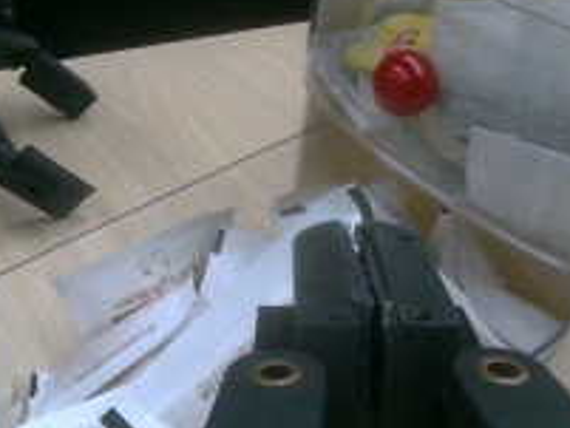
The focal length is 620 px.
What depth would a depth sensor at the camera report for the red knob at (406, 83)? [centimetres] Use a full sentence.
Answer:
The camera is separated from the red knob at (406, 83) by 15.7 cm.
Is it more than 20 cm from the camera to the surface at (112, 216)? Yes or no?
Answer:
yes
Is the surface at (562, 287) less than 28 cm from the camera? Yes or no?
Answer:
yes
